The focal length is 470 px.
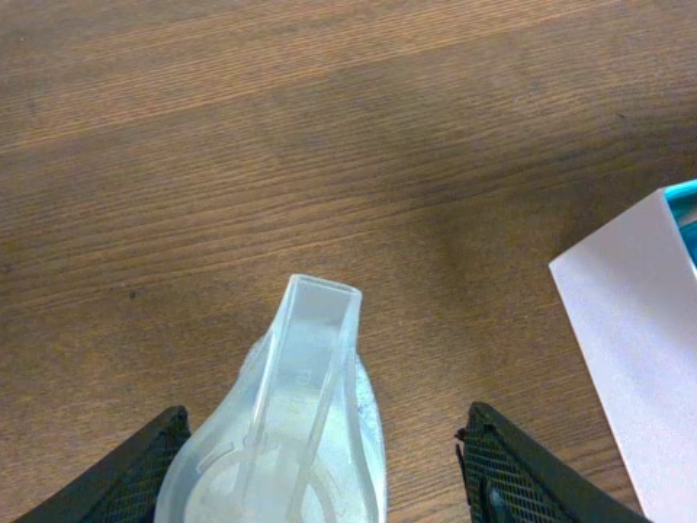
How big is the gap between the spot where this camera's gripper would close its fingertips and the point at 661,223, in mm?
136

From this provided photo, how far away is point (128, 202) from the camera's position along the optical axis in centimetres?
26.5

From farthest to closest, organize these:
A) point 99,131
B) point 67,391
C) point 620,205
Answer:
point 99,131 > point 620,205 > point 67,391

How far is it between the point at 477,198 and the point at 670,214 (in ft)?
0.36

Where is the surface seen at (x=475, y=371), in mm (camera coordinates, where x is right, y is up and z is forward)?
(63, -54, 236)

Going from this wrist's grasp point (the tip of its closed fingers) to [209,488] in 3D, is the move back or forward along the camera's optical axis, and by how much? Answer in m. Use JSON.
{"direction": "back", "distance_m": 0.024}

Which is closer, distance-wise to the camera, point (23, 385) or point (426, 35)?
point (23, 385)

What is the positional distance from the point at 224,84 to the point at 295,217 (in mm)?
99

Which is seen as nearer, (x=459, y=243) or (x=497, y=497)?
(x=497, y=497)

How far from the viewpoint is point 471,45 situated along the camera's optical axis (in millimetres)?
289

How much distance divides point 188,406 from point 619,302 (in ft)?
0.66

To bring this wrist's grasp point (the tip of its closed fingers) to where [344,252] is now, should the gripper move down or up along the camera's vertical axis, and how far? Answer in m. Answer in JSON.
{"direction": "up", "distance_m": 0.039}

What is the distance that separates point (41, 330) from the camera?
246mm

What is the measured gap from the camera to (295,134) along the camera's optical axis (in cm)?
27.5

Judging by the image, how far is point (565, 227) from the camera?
10.07 inches

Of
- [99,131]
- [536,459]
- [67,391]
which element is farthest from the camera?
[99,131]

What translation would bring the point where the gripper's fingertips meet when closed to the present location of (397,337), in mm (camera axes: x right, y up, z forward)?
(29, -5, 146)

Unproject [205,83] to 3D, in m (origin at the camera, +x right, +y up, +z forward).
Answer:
(-0.088, 0.109, 0.286)

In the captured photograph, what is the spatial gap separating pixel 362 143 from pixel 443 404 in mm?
149

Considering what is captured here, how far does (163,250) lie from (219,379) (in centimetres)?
7.8

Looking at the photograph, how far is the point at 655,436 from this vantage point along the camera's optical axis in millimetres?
190

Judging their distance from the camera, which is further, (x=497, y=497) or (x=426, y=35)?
(x=426, y=35)

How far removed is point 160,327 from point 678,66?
1.089 feet

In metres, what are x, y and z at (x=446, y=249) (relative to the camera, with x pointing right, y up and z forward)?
(0.052, 0.007, 0.253)

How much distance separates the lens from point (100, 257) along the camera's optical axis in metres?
0.26

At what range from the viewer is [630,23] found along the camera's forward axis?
291 mm

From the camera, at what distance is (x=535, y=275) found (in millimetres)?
249
